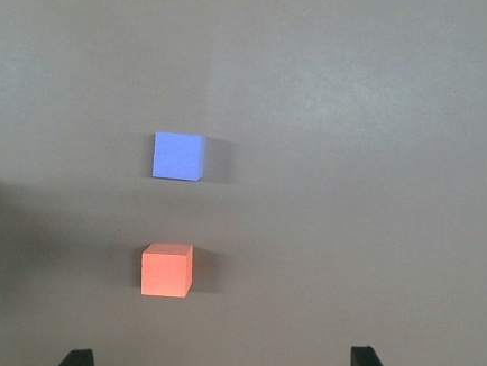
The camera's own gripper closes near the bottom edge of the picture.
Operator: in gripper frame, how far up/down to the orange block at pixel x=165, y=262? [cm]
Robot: Down 7.9 cm
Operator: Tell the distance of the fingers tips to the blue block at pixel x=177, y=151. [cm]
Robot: 43.4 cm
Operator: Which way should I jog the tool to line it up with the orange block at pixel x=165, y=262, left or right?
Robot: Left
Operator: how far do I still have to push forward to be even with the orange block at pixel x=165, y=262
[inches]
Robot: 16.9 in
